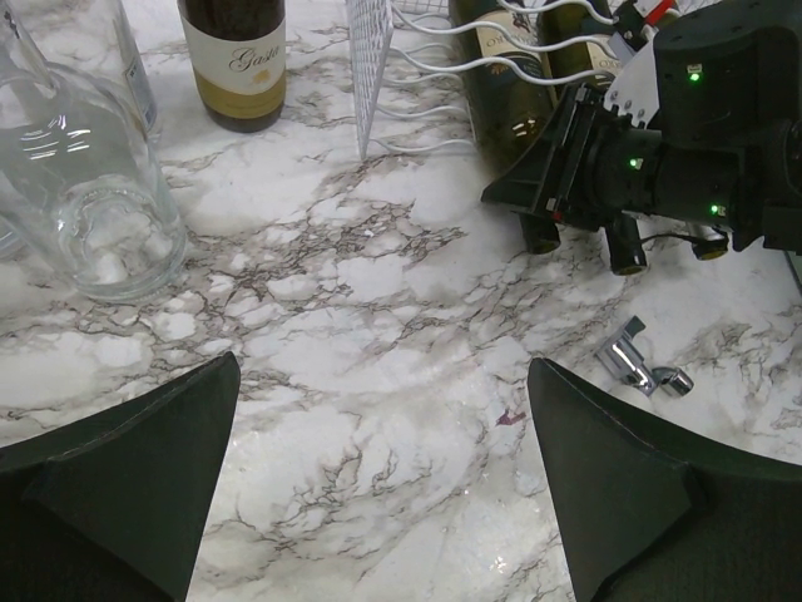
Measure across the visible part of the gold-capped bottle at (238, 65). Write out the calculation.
True size: about 7.0 cm
Opposite edges: (193, 66), (285, 64)
Size in pixels = sqrt((285 - 193)^2 + (66 - 64)^2) = 92 px
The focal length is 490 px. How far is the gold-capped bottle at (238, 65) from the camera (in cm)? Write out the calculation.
Distance = focal length * true size / size in pixels = 490 * 7.0 / 92 = 37.3 cm
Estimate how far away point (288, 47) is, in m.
0.486
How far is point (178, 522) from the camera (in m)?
0.110
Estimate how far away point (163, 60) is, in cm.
44.9
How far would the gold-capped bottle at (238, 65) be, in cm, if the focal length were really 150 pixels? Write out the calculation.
Distance = focal length * true size / size in pixels = 150 * 7.0 / 92 = 11.4 cm
